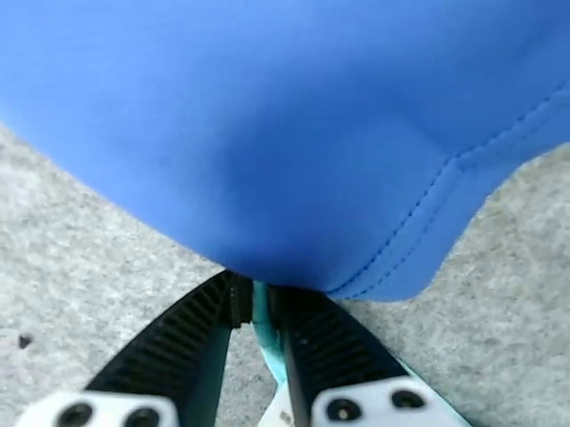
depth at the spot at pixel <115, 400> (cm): 7.4
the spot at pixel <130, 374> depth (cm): 8.2
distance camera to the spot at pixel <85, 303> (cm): 12.2
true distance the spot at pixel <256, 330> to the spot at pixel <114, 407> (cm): 5.3
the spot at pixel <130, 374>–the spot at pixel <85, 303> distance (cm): 4.8
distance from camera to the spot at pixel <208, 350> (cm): 9.0
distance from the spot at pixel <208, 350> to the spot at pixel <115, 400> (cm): 2.2
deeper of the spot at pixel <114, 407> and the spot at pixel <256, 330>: spot at pixel <256, 330>
